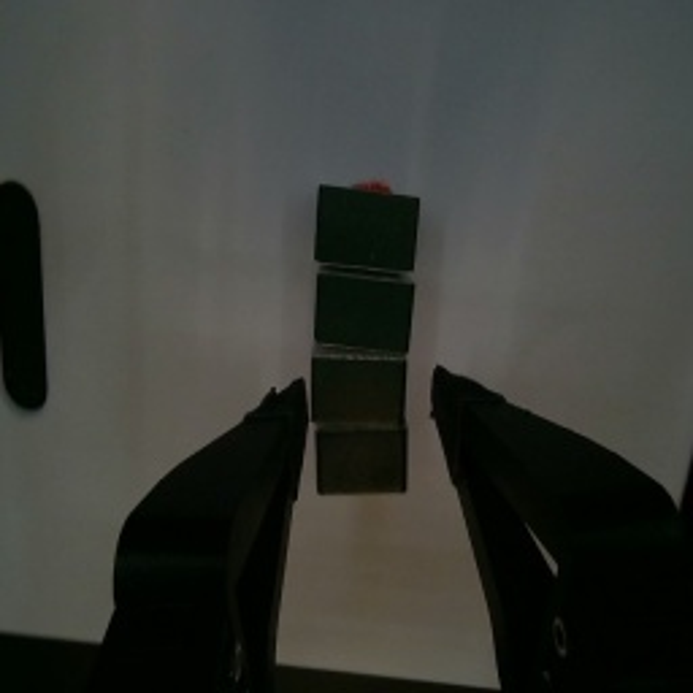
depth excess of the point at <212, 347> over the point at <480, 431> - 4 inches
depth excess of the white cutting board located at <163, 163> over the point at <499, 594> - 4 inches
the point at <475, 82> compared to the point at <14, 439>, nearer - The point at <475, 82>
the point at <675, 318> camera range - 8 inches
